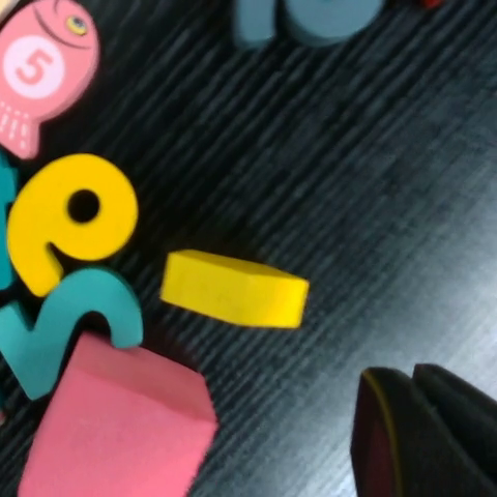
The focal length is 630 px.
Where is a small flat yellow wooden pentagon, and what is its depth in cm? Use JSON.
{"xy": [233, 288], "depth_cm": 14.7}
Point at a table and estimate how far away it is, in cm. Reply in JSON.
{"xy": [373, 156], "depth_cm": 17.2}
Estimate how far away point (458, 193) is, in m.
0.173
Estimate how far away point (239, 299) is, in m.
0.147
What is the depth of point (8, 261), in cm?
16.4
